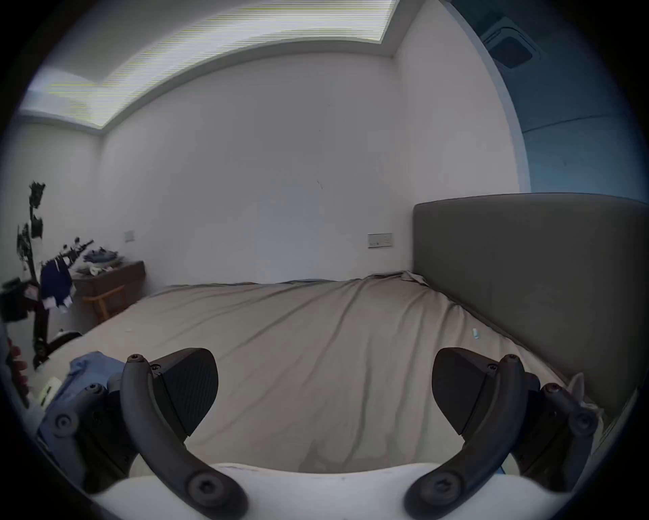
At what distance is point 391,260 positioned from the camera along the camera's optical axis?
1321mm

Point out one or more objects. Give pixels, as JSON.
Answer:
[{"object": "shirt", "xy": [88, 369]}]

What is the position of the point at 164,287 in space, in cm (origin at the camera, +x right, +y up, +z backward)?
(-136.8, -22.8, -126.6)

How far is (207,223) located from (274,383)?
47.51 inches

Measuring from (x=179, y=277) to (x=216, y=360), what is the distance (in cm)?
114.8

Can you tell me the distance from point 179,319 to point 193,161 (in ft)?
3.68

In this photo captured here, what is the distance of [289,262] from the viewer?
1.30 meters

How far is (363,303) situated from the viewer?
3.010 feet

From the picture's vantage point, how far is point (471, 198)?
0.65m

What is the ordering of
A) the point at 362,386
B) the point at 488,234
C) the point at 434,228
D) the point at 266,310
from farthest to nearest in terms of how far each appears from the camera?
the point at 434,228, the point at 266,310, the point at 488,234, the point at 362,386

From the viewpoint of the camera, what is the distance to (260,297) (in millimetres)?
1049

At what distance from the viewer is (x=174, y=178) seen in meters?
1.11

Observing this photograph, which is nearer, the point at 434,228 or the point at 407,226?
the point at 434,228

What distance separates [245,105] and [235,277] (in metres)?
1.29

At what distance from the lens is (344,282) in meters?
1.25

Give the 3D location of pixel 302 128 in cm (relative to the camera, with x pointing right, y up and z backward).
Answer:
(-15.1, 89.2, -110.1)

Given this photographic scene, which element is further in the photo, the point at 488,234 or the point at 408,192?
the point at 408,192

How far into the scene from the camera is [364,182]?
1.20 meters
